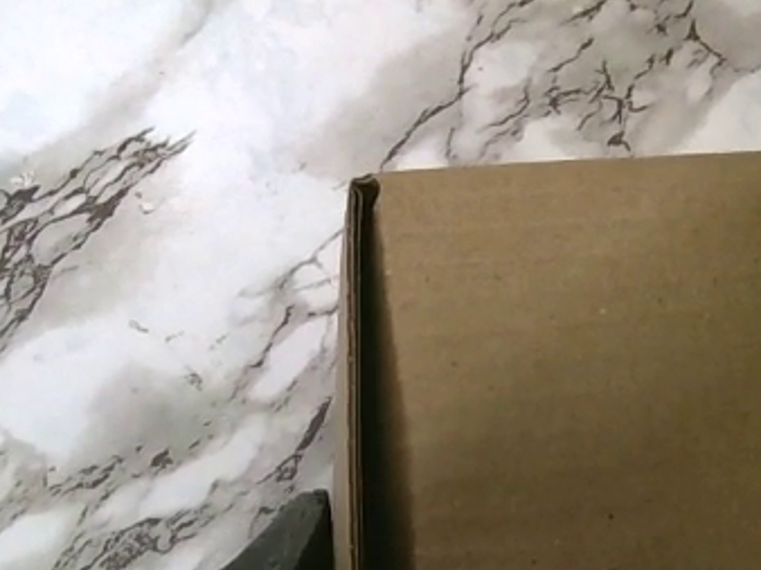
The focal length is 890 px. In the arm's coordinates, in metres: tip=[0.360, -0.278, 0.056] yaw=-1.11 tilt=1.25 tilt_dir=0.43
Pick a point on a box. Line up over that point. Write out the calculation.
Box: pixel (692, 399)
Where the gripper would land: (387, 516)
Offset right in the picture: about 0.030 m
Offset up in the picture: about -0.002 m
Picture right, in the arm's axes = (cos(yaw), sin(yaw)) = (cos(-1.11), sin(-1.11)) = (0.445, -0.896)
Picture up, in the arm's axes = (-sin(yaw), cos(yaw)) = (0.896, 0.445)
Move = offset right * picture right + offset up * picture up = 0.030 * (0.445, -0.896) + (-0.002) * (0.896, 0.445) = (0.012, -0.028) m
Target = tip + move = (0.360, -0.278) + (0.012, -0.028) = (0.372, -0.306) m
Distance to move = sqrt(0.012^2 + (-0.028)^2) = 0.030 m
Lined up to begin with (within 0.02 m)? 0.030 >= 0.02, so no
